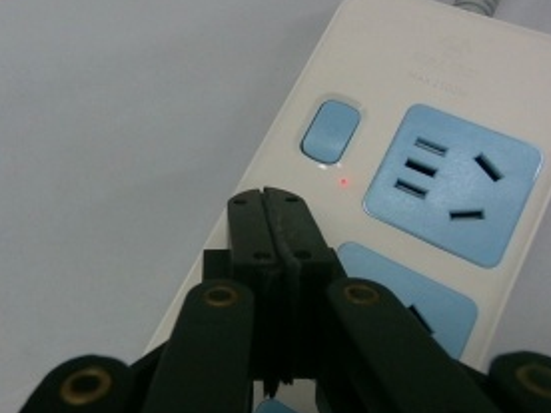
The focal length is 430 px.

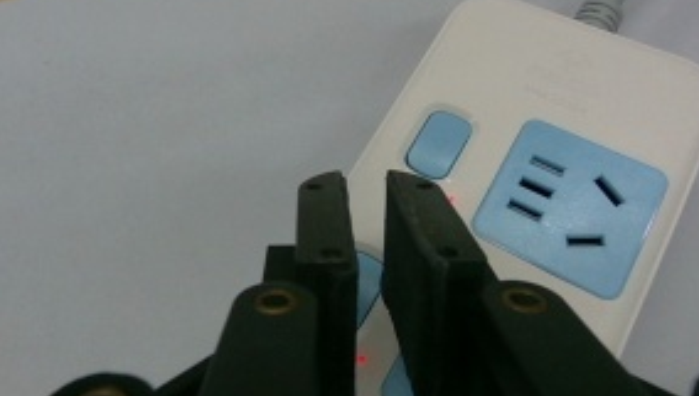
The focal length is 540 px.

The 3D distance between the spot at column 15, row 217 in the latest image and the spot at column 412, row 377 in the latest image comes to 15 centimeters.
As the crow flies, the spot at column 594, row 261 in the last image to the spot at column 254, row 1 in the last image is 14 centimeters.
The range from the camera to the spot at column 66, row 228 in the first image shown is 15 centimeters.
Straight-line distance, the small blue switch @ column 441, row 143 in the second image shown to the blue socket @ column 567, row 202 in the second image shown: 3 centimeters.
